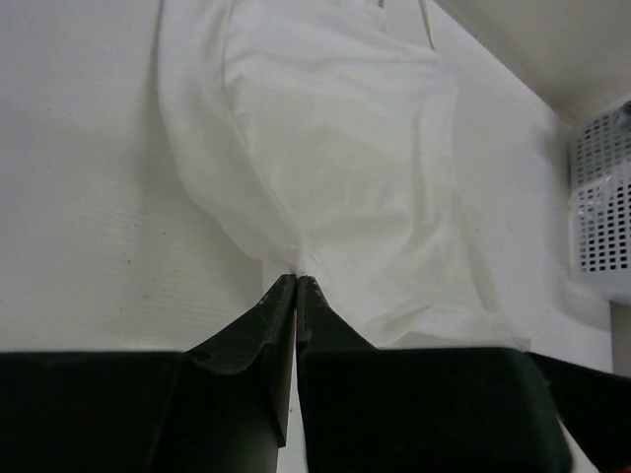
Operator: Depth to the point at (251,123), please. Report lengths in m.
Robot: 0.298 m
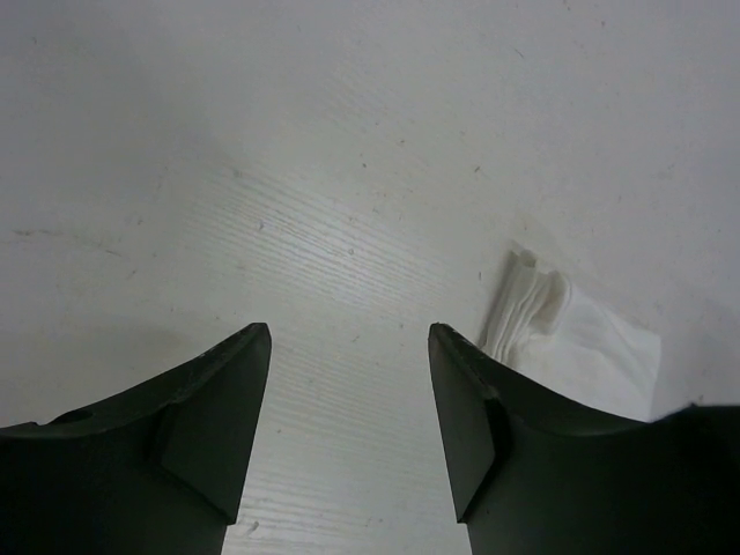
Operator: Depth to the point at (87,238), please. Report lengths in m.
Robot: 0.176 m
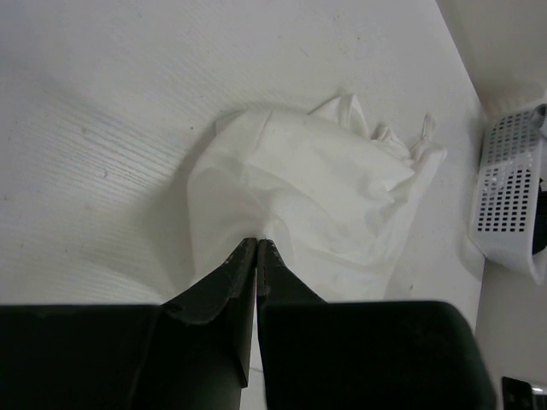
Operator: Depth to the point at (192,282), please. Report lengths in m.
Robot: 0.230 m
